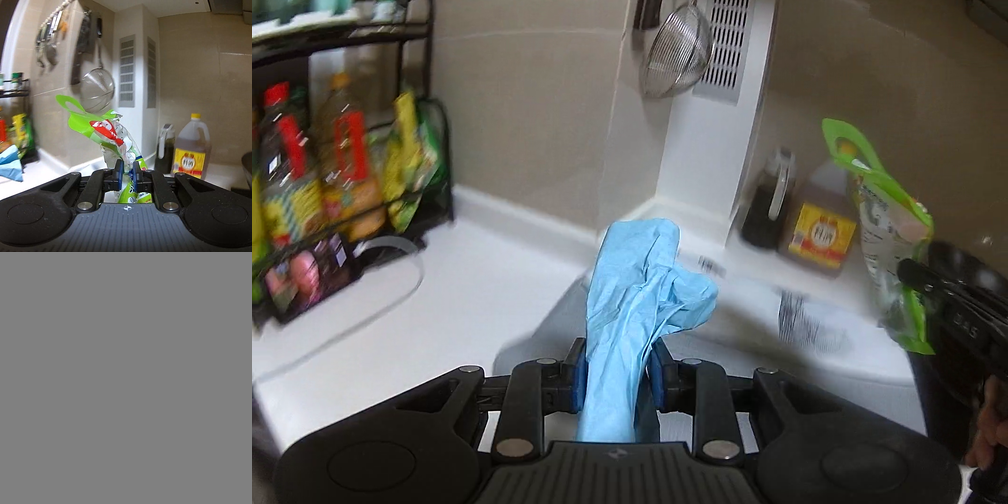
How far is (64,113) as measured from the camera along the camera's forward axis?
0.473 m

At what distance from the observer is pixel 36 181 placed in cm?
42.9

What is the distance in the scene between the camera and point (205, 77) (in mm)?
516

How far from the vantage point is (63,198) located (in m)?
0.059

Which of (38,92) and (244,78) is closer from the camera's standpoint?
(244,78)

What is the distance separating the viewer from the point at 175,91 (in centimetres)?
60.0

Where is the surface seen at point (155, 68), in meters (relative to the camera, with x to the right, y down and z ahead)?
(0.129, -0.258, 0.602)

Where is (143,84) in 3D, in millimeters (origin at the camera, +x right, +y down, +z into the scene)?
(63, -158, 532)

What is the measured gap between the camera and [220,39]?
0.442m

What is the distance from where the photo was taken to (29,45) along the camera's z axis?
64.8cm

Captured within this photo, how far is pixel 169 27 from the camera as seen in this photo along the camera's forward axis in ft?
1.850

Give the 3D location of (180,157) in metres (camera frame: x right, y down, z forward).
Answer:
(0.197, 0.114, 0.494)

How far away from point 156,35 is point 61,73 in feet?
1.541

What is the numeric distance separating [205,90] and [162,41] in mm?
308

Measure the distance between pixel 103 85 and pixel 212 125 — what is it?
1.524 ft

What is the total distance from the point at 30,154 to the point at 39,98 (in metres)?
0.288

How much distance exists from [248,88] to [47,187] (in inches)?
25.96

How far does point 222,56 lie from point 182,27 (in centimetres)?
23.2

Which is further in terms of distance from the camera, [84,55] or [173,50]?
[173,50]

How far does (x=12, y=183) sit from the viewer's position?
0.372 m
